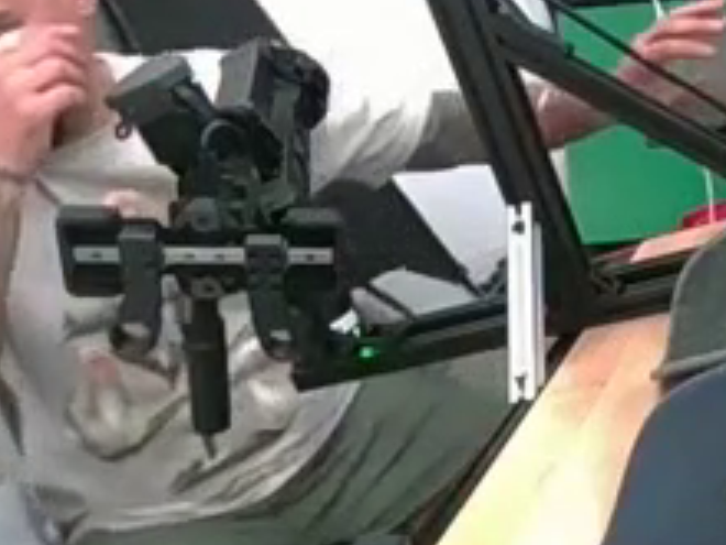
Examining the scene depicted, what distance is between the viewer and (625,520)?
19.60 inches

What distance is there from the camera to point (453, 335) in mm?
895

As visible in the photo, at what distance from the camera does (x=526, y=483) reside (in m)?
0.61

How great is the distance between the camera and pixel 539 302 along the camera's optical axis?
77.2 cm

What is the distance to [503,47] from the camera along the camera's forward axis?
76.4 centimetres

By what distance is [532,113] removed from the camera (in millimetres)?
780

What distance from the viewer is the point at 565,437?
0.65 m

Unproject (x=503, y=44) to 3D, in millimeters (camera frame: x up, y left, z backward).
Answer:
(158, -101, -763)

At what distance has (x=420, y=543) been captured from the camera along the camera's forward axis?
1.970ft

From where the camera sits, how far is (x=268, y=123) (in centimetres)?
65.6
